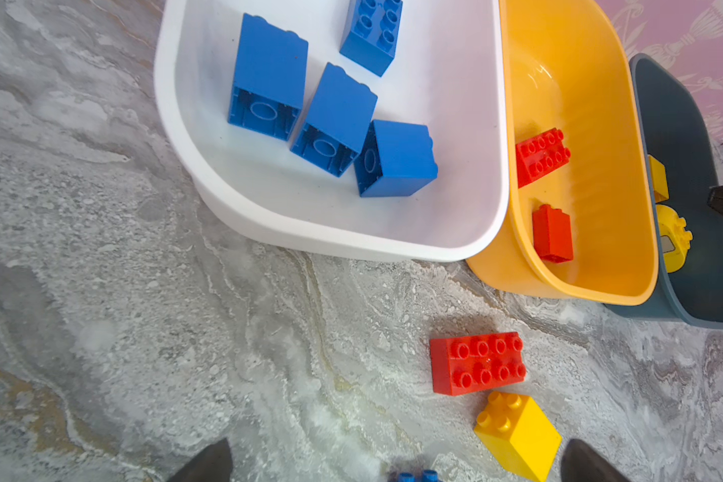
**How far is the small red lego seen at [550, 221] from the blue lego seen at [270, 63]? [centimetres]**
23.1 centimeters

**For the blue lego seen at [270, 63] and the small red lego seen at [550, 221], whose distance to the camera is larger?**
the small red lego

**is the small blue brick seen at [344, 101] over 1 centimeter wide**
yes

**In three-dimensional space, how far apart are the yellow brick seen at [517, 433] and the small blue brick seen at [344, 101]? [centimetres]**
20.5 centimeters

**How far does the camera sit from the small blue brick seen at [344, 101]? [centimetres]**
18.3 centimeters

